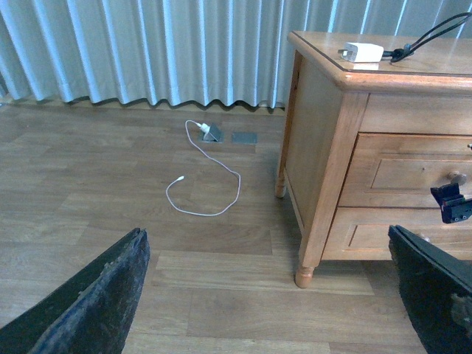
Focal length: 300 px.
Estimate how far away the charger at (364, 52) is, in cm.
45.7
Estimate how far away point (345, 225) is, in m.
0.578
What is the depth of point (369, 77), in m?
0.403
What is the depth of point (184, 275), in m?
0.747
